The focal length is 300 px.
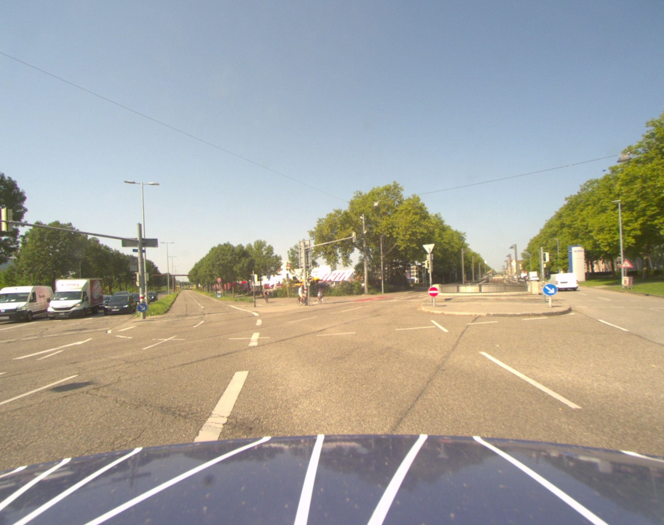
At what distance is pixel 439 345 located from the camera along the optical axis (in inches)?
322

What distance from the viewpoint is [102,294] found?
26769mm

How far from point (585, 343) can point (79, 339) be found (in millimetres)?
17999

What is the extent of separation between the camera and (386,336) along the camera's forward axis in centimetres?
997

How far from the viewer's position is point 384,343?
8.66 meters

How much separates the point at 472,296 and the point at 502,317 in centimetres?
1324

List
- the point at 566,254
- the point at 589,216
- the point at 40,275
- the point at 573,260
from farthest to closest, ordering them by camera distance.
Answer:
1. the point at 566,254
2. the point at 573,260
3. the point at 589,216
4. the point at 40,275

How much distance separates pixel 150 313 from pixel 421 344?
21465 mm

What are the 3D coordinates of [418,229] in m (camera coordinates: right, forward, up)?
(11.57, 41.82, 4.31)

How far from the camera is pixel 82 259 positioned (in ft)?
150

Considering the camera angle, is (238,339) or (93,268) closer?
(238,339)

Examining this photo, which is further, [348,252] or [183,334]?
[348,252]

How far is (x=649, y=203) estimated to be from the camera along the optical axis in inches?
1245

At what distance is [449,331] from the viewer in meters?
10.7

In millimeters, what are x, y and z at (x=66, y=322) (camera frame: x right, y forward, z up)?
(-18232, 19920, -4069)

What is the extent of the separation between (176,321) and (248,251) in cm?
2759

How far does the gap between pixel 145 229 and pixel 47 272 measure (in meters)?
34.2

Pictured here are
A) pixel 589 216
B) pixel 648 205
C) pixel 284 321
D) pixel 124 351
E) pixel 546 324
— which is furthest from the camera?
pixel 589 216

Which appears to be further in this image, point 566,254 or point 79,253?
point 566,254

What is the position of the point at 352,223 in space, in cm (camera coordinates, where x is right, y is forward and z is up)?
(289, 4580, 565)

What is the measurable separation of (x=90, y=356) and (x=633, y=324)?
1880 cm

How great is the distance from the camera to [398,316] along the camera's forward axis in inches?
632

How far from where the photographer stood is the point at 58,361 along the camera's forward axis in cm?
814
